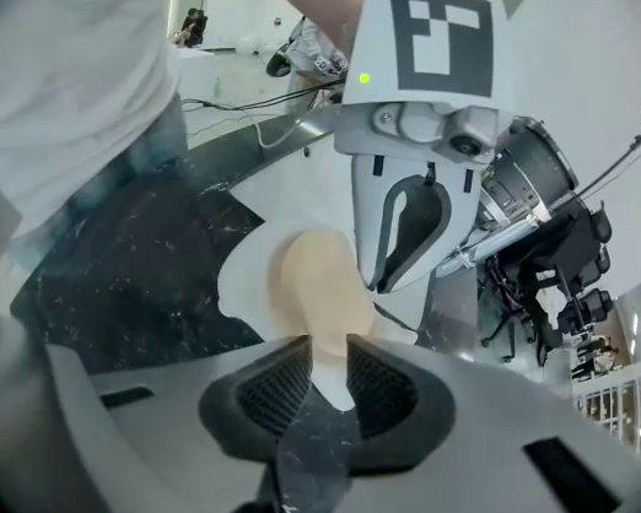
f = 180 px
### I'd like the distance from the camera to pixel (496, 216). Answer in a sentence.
Its depth is about 23.7 centimetres.

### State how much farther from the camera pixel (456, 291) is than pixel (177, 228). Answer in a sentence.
Pixel (456, 291) is 10.5 centimetres farther back.

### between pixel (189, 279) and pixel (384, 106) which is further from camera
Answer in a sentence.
Pixel (189, 279) lies farther out.

